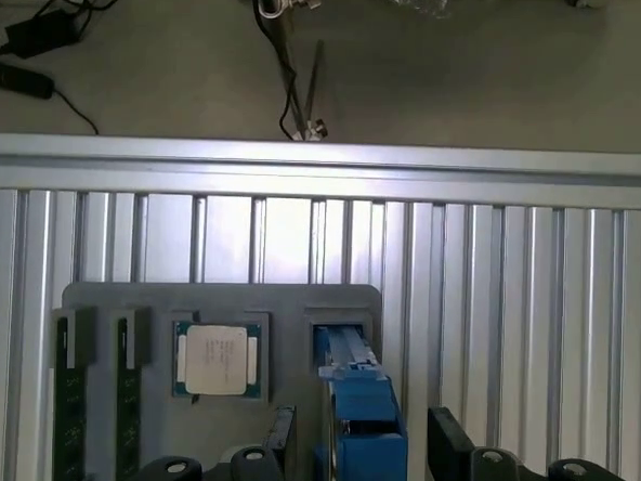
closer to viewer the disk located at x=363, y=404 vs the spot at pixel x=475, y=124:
disk located at x=363, y=404
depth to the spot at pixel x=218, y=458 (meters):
0.267
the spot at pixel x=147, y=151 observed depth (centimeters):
28.8
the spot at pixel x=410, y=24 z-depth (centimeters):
116.7
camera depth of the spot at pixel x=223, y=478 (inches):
3.6
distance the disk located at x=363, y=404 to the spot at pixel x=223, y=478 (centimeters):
4.3
